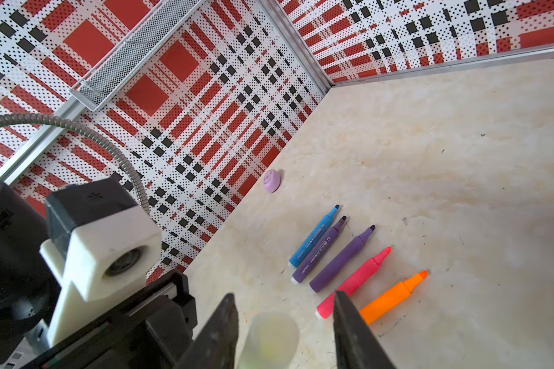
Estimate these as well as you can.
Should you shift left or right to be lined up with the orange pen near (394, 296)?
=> Confirmed: right.
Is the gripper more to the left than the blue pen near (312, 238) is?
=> Yes.
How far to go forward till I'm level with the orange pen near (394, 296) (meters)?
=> The orange pen near (394, 296): 0.115 m.
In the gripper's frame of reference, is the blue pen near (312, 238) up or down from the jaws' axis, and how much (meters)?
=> The TCP, moving up or down in the end effector's frame to center on the blue pen near (312, 238), needs to go 0.175 m down.
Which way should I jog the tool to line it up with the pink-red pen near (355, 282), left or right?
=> Right, I think.
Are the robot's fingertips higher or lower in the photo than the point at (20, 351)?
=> The robot's fingertips are higher in the photo.
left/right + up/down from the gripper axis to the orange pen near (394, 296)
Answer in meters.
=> It's 0.117 m right and 0.140 m down in the gripper's frame.
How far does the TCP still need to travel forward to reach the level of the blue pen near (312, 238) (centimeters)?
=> Roughly 24.3 cm ahead of the tips.
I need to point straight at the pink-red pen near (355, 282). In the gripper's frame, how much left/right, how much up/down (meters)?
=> Go 0.086 m right and 0.162 m down.
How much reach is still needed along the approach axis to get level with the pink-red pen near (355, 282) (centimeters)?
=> About 15.0 cm.
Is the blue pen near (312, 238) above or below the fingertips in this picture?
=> The blue pen near (312, 238) appears above the fingertips in the picture.
